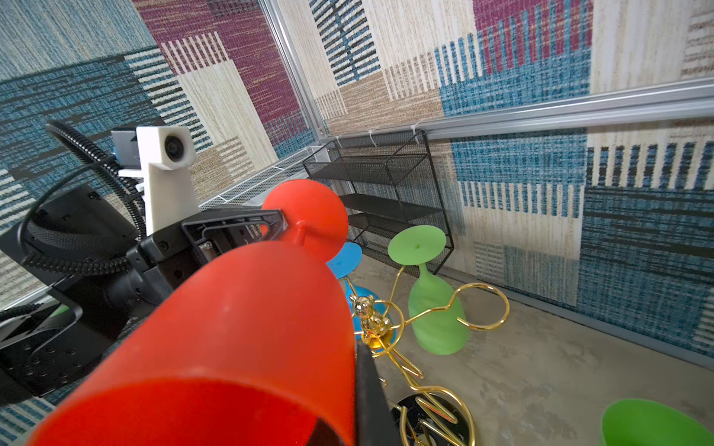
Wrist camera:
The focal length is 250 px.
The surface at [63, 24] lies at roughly 46.2cm from the camera.
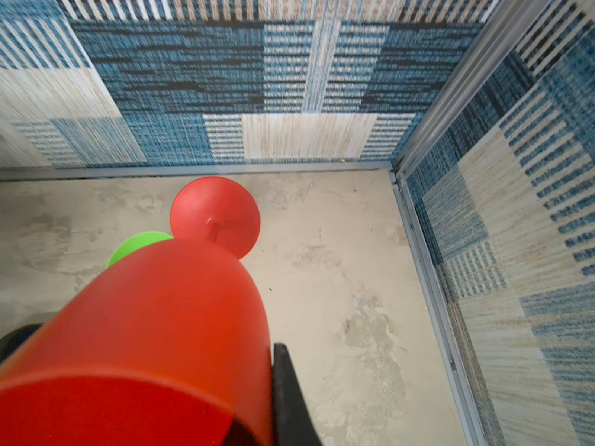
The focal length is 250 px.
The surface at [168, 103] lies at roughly 40.6cm from the camera.
